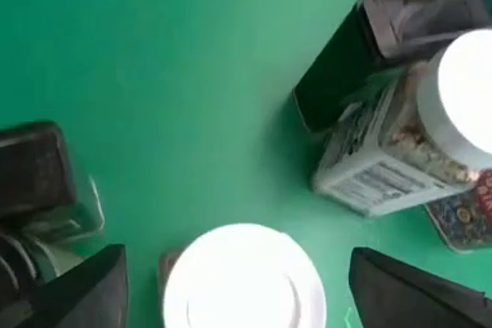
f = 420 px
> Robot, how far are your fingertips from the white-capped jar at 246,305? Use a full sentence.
From the fingertips, the distance to the white-capped jar at 246,305 comes to 12 millimeters.
